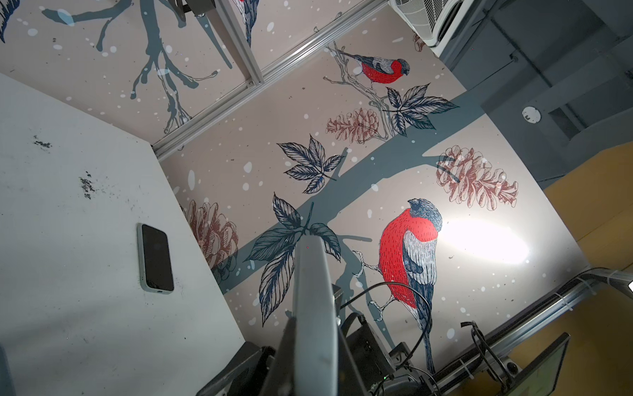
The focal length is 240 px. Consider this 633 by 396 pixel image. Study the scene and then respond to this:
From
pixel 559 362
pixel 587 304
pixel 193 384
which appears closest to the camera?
pixel 193 384

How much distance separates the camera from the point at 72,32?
44.2cm

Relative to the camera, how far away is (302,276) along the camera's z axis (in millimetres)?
74

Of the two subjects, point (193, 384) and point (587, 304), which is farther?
point (587, 304)

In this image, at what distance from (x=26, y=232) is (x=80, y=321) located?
0.456 ft

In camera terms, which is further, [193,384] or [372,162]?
[372,162]

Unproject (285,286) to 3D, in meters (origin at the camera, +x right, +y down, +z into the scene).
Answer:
(-0.095, 0.253, 0.742)

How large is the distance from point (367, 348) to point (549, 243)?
0.72 metres

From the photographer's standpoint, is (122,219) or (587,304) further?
(587,304)

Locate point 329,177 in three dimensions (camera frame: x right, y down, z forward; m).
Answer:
(0.039, -0.062, 0.759)

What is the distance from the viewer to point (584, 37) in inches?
76.98

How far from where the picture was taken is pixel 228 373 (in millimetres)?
206

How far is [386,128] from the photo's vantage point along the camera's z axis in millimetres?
758

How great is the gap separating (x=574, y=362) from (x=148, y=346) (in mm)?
1073

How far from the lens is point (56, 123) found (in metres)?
0.46

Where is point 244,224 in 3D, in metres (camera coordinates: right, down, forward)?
(-0.233, 0.081, 0.773)

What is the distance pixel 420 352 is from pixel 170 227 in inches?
30.26

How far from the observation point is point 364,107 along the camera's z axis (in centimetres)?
77.6

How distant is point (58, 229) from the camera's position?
0.36 meters

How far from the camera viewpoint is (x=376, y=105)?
2.532 feet

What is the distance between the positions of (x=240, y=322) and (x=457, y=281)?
65.9cm

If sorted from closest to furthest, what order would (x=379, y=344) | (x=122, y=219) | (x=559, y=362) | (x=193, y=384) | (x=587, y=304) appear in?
1. (x=379, y=344)
2. (x=193, y=384)
3. (x=122, y=219)
4. (x=559, y=362)
5. (x=587, y=304)

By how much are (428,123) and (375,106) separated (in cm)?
16.7
